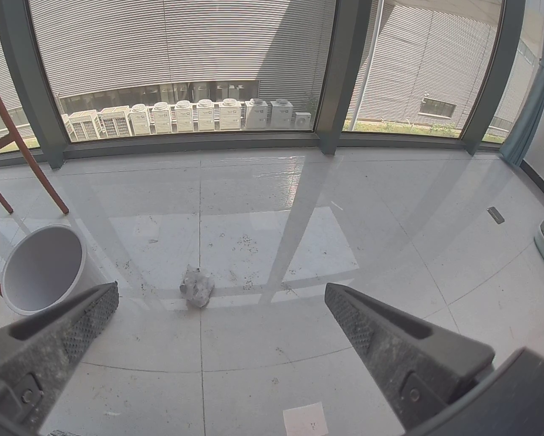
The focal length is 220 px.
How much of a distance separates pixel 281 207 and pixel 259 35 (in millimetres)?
662

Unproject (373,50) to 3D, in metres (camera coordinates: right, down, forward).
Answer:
(0.495, -0.709, 0.780)

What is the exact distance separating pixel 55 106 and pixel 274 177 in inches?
41.09

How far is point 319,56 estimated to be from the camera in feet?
2.564

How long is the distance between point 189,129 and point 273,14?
60.7cm

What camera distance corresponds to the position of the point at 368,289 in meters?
0.621

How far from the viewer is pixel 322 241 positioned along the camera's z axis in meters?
0.708

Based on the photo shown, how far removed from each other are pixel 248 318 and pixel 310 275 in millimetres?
211

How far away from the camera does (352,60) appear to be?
0.701 meters

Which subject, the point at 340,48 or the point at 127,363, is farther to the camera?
the point at 340,48

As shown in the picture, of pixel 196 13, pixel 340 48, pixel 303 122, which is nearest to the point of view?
pixel 196 13

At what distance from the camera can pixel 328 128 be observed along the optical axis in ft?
3.061

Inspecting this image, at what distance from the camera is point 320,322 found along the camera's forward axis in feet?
1.817

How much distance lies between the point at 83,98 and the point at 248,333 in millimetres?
1079

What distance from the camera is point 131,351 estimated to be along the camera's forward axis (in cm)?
42.5

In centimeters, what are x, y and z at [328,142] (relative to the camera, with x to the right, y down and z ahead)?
(26.7, -33.4, 96.5)

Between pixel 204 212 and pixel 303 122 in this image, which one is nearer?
pixel 204 212

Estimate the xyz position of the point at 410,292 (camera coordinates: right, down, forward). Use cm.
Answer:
(42.6, 23.3, 62.2)

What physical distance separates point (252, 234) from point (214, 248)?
0.127 metres

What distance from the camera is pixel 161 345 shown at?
0.453 metres

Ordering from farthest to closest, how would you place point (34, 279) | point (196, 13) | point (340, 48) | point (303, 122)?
1. point (303, 122)
2. point (340, 48)
3. point (196, 13)
4. point (34, 279)

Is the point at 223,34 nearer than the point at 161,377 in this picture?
No

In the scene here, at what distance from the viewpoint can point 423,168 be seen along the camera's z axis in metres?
1.055
